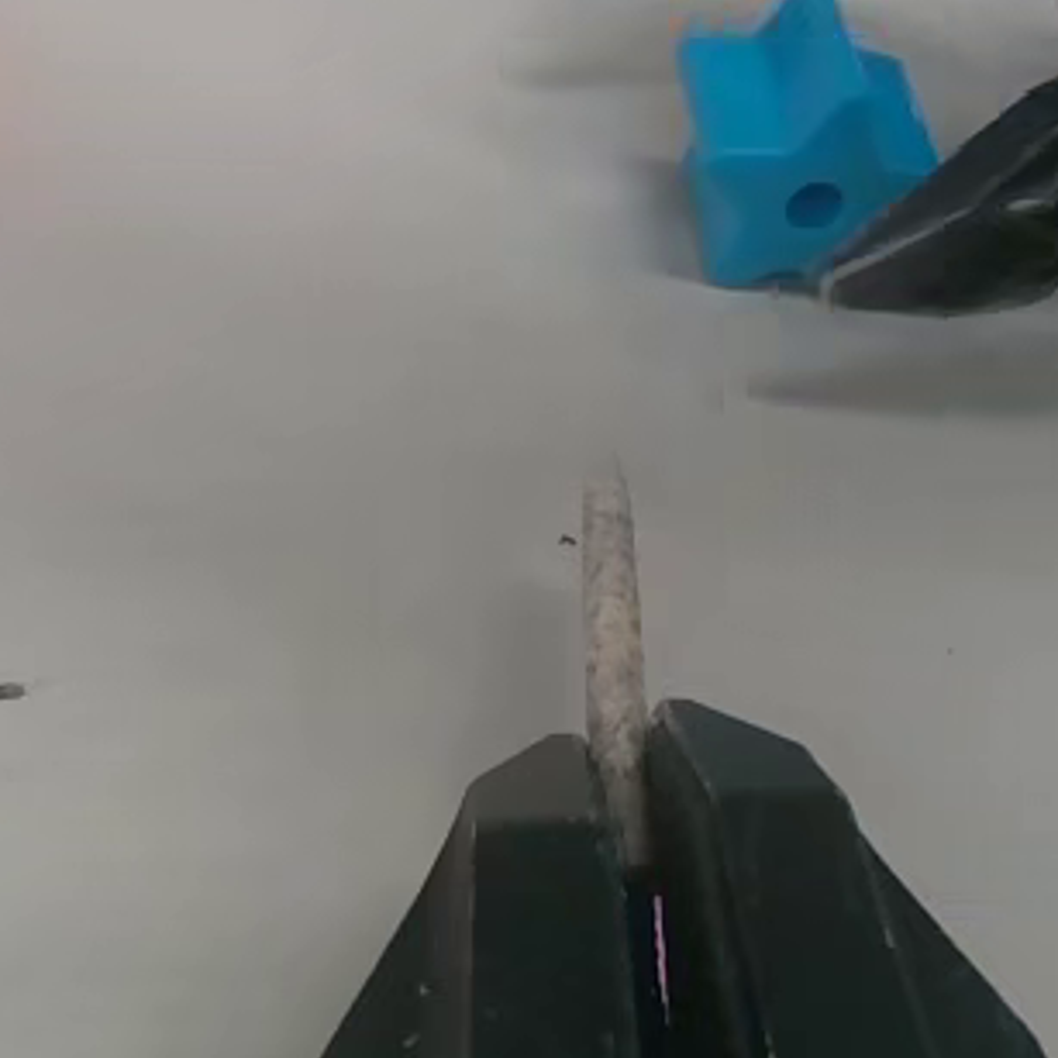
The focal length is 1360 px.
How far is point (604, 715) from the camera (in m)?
0.104
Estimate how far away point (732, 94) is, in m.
0.179
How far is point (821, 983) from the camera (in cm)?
6.4
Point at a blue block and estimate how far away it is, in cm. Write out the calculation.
Position in the image: (804, 118)
Edges: (687, 173), (907, 92)
Size in the image = √((907 - 687)² + (173 - 92)²) = 234 px
Actual size ≈ 3.0 cm
Distance from the camera = focal length × actual size / size in the image = 1360 × 3.0 / 234 = 17.4 cm
